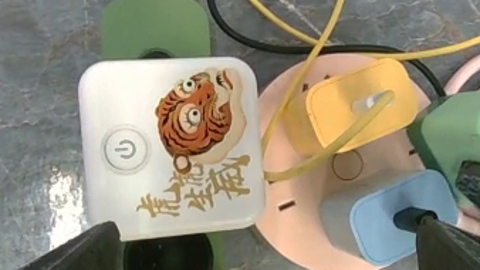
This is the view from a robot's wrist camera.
the strip located at [154, 30] forward offset from the fingertips along the approach axis: 11.3 centimetres.
